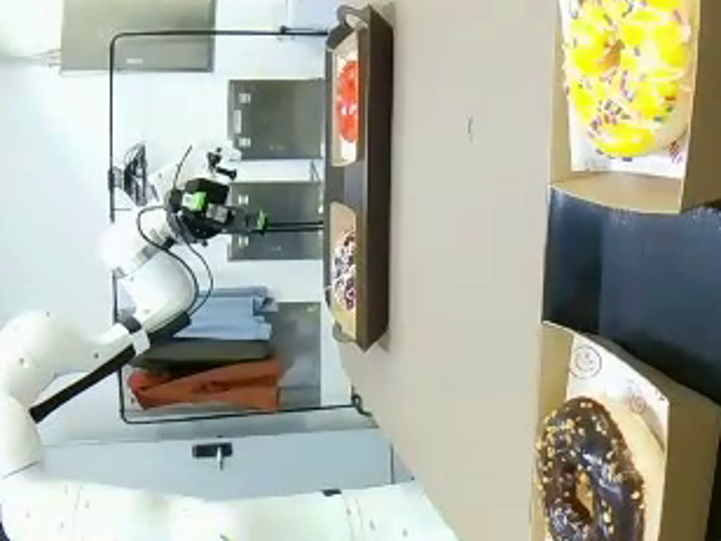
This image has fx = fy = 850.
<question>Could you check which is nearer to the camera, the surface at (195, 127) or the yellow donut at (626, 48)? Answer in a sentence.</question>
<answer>That would be the yellow donut at (626, 48).</answer>
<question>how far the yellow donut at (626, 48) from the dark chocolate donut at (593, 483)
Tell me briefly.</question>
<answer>193 mm</answer>
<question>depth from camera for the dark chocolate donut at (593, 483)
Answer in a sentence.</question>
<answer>The camera is 367 mm from the dark chocolate donut at (593, 483).</answer>
